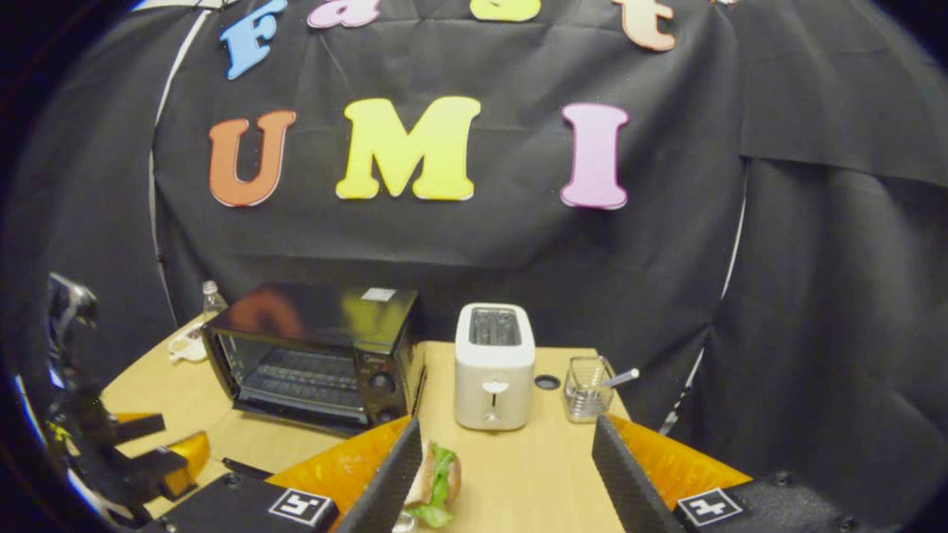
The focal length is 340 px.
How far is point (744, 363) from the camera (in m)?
0.73
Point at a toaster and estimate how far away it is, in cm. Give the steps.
Location: (494, 351)
Endpoints: (456, 367), (533, 367)
Span in the image = 533 − 456 = 77 px
Actual span ≈ 11.4 cm
Depth = focal length × actual span ÷ span in the image = 340 × 11.4 ÷ 77 = 50.3 cm
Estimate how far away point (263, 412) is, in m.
0.44
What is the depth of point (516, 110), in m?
0.71
